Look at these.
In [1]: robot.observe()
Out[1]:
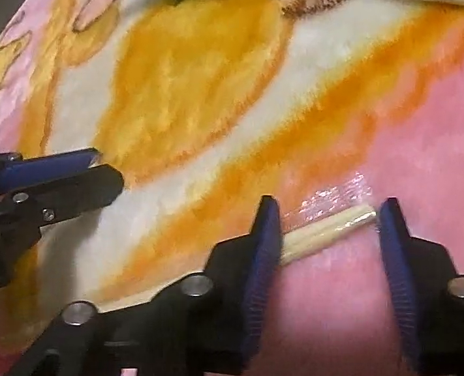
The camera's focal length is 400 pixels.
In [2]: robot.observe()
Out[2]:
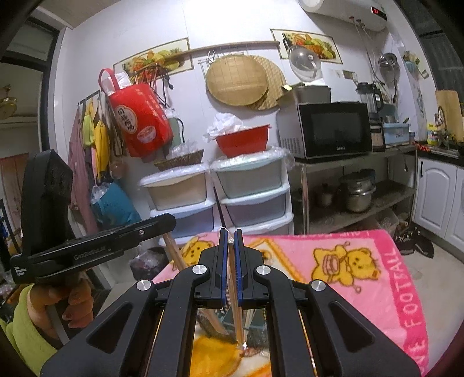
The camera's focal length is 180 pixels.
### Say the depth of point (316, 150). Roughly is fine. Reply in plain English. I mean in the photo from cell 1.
It's 14 centimeters away.

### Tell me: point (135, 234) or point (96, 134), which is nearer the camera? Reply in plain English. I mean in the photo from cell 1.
Point (135, 234) is closer to the camera.

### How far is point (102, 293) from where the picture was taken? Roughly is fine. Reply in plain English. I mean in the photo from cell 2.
I'd estimate 111 centimeters.

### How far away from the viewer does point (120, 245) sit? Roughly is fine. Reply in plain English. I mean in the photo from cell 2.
11 centimeters.

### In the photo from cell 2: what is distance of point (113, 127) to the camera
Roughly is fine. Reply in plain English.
Approximately 96 centimeters.

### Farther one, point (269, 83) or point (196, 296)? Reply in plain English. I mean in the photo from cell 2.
Point (269, 83) sits farther back.

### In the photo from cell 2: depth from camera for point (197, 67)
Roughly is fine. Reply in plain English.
About 93 centimeters from the camera.

